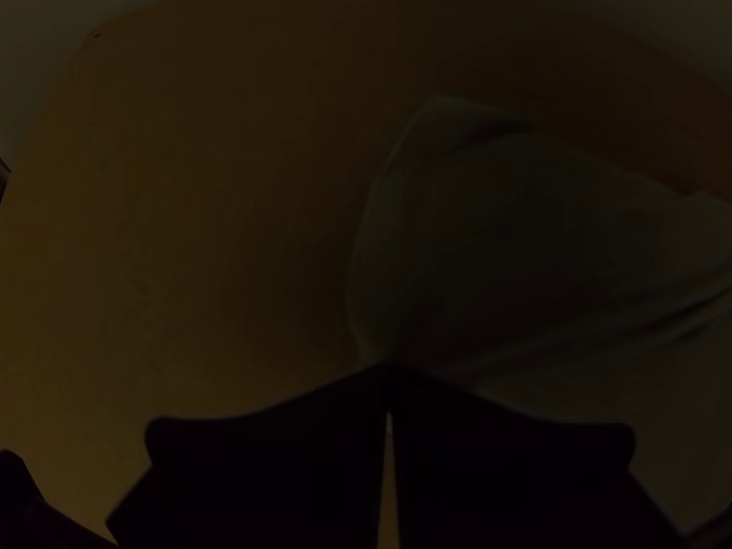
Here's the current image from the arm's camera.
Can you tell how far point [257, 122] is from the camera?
around 16.5 centimetres
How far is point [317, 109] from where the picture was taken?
around 16.9 centimetres
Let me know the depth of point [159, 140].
around 16.2 centimetres
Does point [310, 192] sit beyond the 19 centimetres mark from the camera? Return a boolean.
false
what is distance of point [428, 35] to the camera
around 19.5 centimetres
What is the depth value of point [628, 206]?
around 13.2 centimetres
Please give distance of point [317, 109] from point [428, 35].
around 10.4 centimetres
